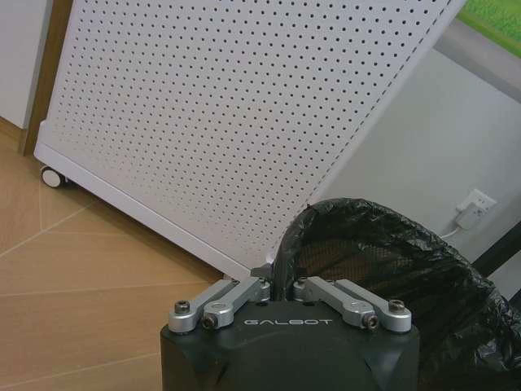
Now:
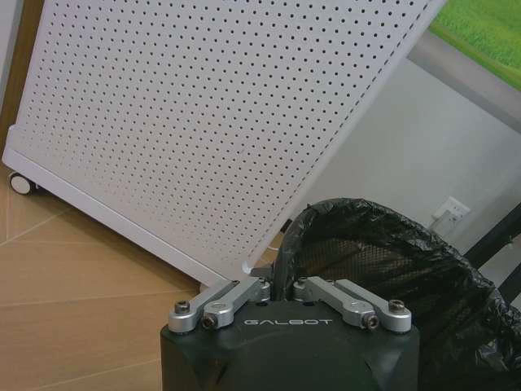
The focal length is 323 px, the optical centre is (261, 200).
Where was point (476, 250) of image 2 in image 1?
[502, 244]
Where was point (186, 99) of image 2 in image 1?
[211, 92]
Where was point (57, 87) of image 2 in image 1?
[86, 81]
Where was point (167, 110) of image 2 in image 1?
[192, 103]
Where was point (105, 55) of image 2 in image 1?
[132, 50]
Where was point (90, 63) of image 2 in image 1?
[118, 58]
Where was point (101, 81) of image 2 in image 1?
[128, 76]
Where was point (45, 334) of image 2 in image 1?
[79, 320]
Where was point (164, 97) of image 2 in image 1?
[190, 90]
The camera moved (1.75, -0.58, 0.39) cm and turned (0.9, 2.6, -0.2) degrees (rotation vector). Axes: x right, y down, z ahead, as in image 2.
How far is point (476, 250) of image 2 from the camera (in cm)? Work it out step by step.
Match in image 1: (502, 244)
Lens distortion: small
With the camera's turn undone = (502, 244) rotated by (-0.9, -2.6, 0.2) degrees = (480, 248)
Shift in x = 480 - 476 = 4 px, too small to triangulate
Depth by eye ≈ 97.2 cm
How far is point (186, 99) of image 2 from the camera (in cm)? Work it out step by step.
Match in image 1: (211, 92)
Lens distortion: small
With the camera's turn undone = (211, 92) rotated by (-0.9, -2.6, 0.2) degrees = (197, 97)
Shift in x = 197 - 186 = 11 px
Pixels from centre = 197 - 261 = -64 px
Depth = (focal length * move right - pixels from centre * move ahead) / shift = (323 * 1.75 - (-64) * 0.39) / 11 = (565.25 - (-24.96)) / 11 = 590.21 / 11 = 53.7 cm
